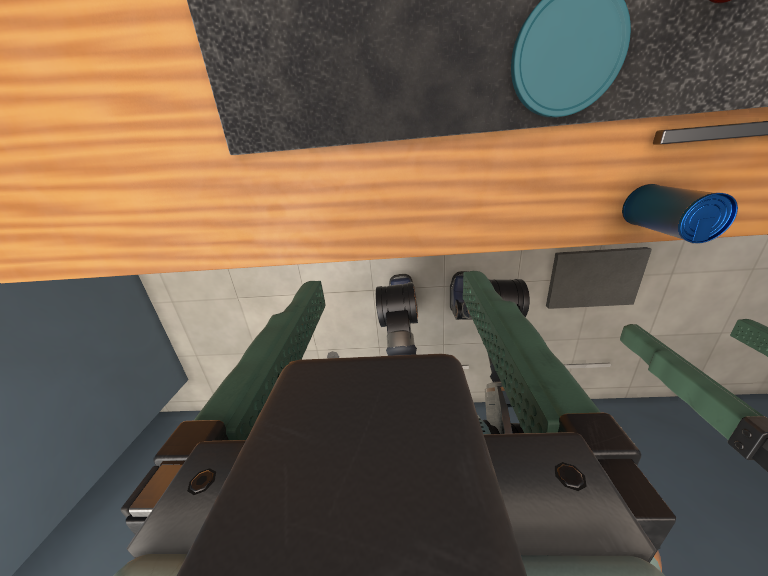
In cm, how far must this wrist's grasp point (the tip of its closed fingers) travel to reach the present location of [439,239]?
22.3

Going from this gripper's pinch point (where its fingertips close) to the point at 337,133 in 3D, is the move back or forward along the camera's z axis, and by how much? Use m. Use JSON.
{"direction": "forward", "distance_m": 0.148}

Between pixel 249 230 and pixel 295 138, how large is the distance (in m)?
0.131

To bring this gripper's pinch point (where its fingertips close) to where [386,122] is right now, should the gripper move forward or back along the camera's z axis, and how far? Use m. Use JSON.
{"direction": "forward", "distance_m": 0.142}

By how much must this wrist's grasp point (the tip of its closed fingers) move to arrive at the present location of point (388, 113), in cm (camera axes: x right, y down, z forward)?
(0.0, -18.6, 13.8)

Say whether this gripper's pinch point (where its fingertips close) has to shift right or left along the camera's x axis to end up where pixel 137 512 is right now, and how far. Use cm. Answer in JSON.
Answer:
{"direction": "left", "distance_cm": 5.6}

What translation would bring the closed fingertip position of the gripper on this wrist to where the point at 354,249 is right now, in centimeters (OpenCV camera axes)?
(-4.4, -5.2, 21.3)

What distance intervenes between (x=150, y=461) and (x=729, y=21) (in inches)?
80.30

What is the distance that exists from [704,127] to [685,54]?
75mm

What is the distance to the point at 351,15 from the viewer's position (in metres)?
0.274

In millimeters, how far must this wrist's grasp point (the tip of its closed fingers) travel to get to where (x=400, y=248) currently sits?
217

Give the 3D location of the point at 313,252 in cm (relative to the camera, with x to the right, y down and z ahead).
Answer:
(-9.4, -4.7, 38.6)

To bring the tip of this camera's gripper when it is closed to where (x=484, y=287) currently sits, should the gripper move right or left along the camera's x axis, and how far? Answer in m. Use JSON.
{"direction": "right", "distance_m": 0.044}

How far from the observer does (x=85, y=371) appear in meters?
1.015

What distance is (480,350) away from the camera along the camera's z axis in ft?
4.413

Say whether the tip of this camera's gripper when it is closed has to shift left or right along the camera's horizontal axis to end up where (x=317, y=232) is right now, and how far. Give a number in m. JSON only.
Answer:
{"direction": "left", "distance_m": 0.091}

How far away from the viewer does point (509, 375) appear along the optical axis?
0.317 ft

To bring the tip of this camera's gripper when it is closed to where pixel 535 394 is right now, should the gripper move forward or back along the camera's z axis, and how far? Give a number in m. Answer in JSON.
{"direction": "back", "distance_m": 0.088}

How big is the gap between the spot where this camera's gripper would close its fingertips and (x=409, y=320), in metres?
0.600

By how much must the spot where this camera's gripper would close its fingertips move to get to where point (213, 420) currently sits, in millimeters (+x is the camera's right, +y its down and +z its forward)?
(-51, 35, -91)
